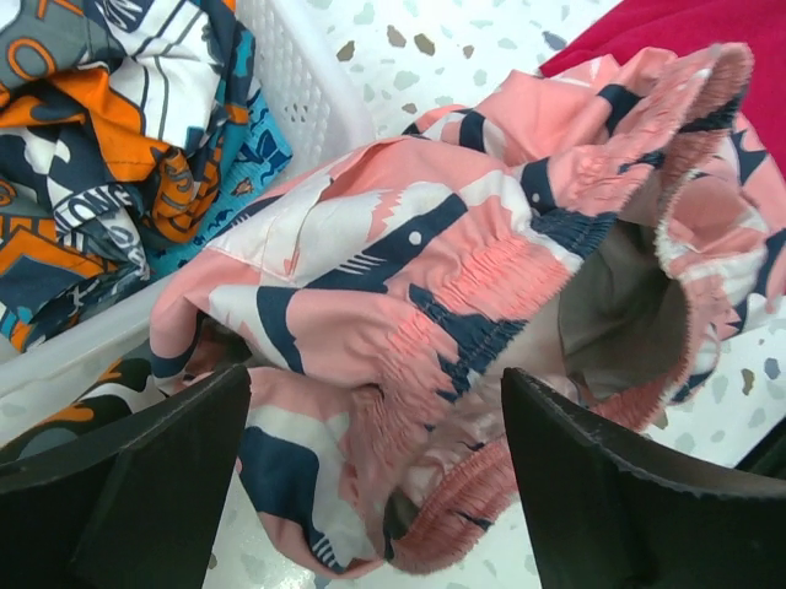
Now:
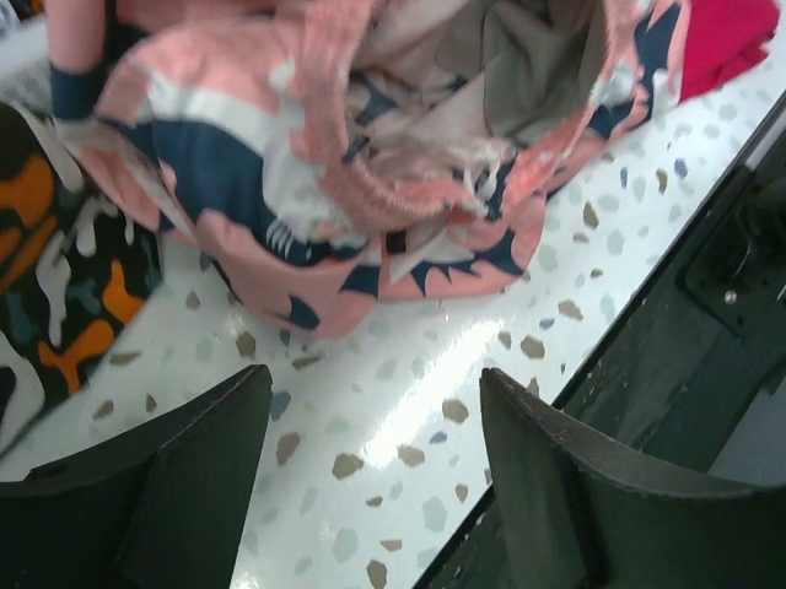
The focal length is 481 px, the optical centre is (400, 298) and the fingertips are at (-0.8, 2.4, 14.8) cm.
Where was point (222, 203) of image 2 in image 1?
[278, 507]
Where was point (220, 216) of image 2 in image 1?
[275, 517]
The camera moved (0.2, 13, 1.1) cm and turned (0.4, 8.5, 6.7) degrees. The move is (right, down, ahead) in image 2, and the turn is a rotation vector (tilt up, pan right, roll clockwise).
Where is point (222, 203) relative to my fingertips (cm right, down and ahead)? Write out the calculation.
Same point in image 1: (278, 507)
Lens distortion: small
With the camera's turn undone = (278, 507) rotated by (-0.4, -8.5, -6.7) degrees = (226, 539)
Disparity in y = 539 - 203 = 336 px
Pixels from centre = 539 - 298 = 241 px
Depth = (focal length × move down - pixels from centre × move ahead) / disparity = (481 × 13 - 241 × 1.1) / 336 = (6253 - 265.1) / 336 = 5987.9 / 336 = 17.8 cm
Right of the camera = (x - centre x) × depth / focal length = (222 - 400) × 17.8 / 481 = -6.6 cm
Down from the camera = (y - centre y) × depth / focal length = (203 - 298) × 17.8 / 481 = -3.5 cm
Offset = (right, down, depth) - fingertips = (-6.6, -3.5, 17.8) - (-0.8, 2.4, 14.8) = (-5.8, -5.9, 3.0) cm
Is that point where the fingertips would close? no
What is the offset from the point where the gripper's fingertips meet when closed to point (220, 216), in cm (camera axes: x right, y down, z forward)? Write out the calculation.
Same point in image 1: (275, 517)
Lens distortion: small
With the camera's turn undone = (275, 517) rotated by (-0.4, -8.5, -6.7) degrees = (223, 550)
Disparity in y = 550 - 216 = 334 px
Pixels from centre = 550 - 298 = 252 px
Depth = (focal length × move down - pixels from centre × move ahead) / disparity = (481 × 13 - 252 × 1.1) / 334 = (6253 - 277.2) / 334 = 5975.8 / 334 = 17.9 cm
Right of the camera = (x - centre x) × depth / focal length = (220 - 400) × 17.9 / 481 = -6.7 cm
Down from the camera = (y - centre y) × depth / focal length = (216 - 298) × 17.9 / 481 = -3.1 cm
Offset = (right, down, depth) - fingertips = (-6.7, -3.1, 17.9) - (-0.8, 2.4, 14.8) = (-5.9, -5.5, 3.1) cm
Is that point where the fingertips would close? no
